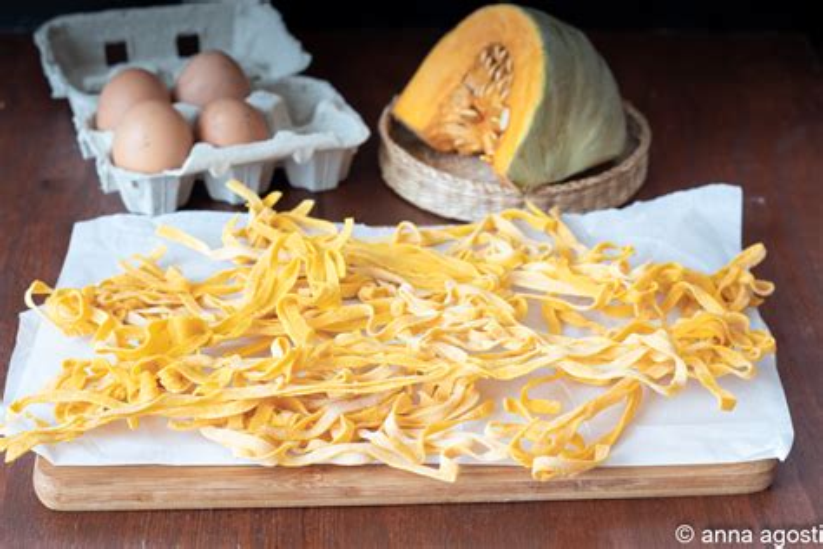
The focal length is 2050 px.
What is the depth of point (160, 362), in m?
1.037
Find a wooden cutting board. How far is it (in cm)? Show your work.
Pixel: (368, 483)
Endpoints: (35, 489), (770, 483)
Span in the image = sqrt((770 - 35)^2 + (489 - 483)^2) = 735 px
True span ≈ 35.9 cm
Distance = focal length * true span / span in the image = 2050 * 35.9 / 735 = 100.1 cm
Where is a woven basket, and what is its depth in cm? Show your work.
Pixel: (490, 193)
Endpoints: (382, 172), (643, 179)
Span in the image = sqrt((643 - 382)^2 + (179 - 172)^2) = 261 px
True span ≈ 15.7 cm
Distance = focal length * true span / span in the image = 2050 * 15.7 / 261 = 123.3 cm
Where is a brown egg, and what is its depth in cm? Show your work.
Pixel: (151, 138)
Endpoints: (111, 153), (188, 125)
Span in the image = sqrt((188 - 111)^2 + (153 - 125)^2) = 82 px
True span ≈ 4.8 cm
Distance = focal length * true span / span in the image = 2050 * 4.8 / 82 = 120.0 cm
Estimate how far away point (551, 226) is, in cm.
116.6
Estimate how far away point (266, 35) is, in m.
1.381
